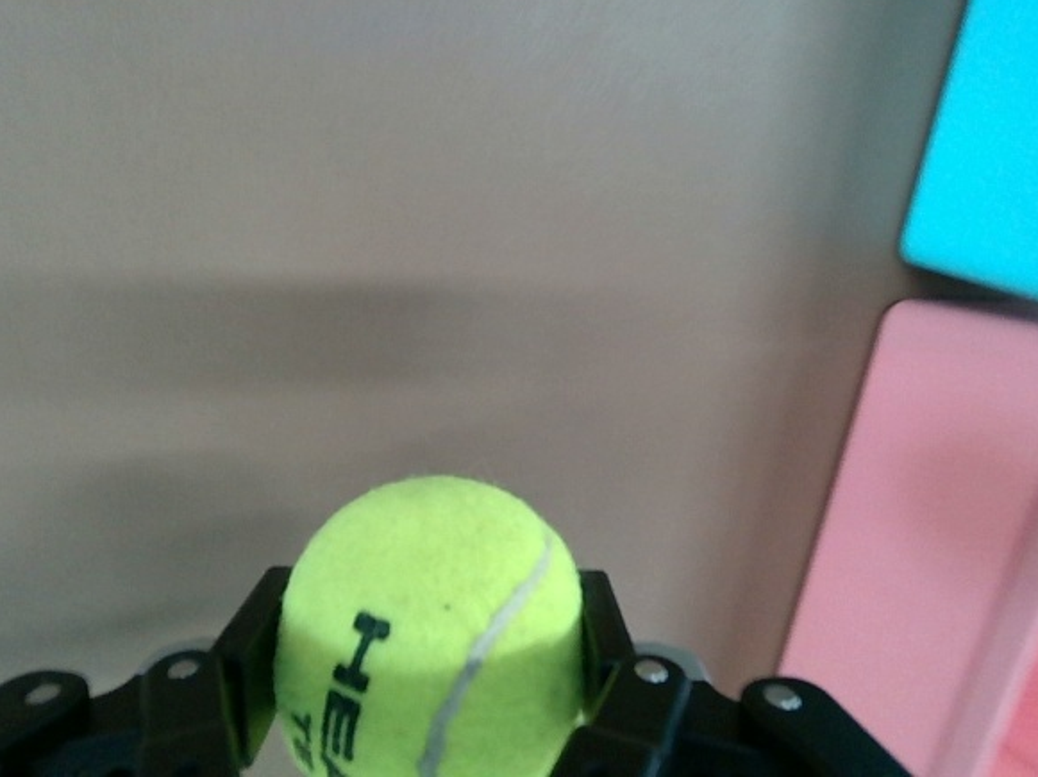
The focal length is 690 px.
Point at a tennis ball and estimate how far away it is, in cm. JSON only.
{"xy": [429, 626], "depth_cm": 11.6}
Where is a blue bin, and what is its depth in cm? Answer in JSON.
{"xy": [1001, 116], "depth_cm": 27.4}
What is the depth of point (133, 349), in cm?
17.2
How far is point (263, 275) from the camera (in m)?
0.18
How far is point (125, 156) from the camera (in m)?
0.16
